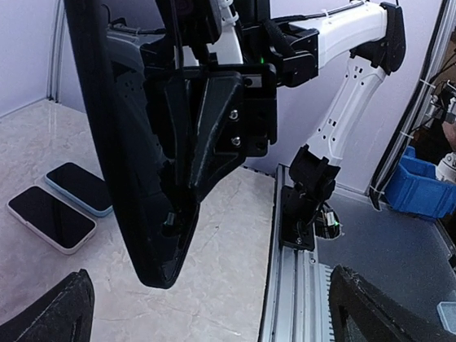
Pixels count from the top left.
Operator: Need the left-right offset of the light blue case @ x=79, y=187 wrt the fingertips. (Unit: metres)
Robot: 0.224 m left
Operator: How far left/right must the TCP travel to sit in line with the aluminium rail @ x=303, y=294? (Unit: metres)
Robot: 0.150 m right
Operator: What forward advance puts the fingertips level with the aluminium rail @ x=303, y=294? (Unit: metres)
Robot: 0.186 m
Operator: How much do the fingers need to go left or right to get in line with the white-edged phone @ x=50, y=218? (Unit: metres)
Robot: 0.239 m left
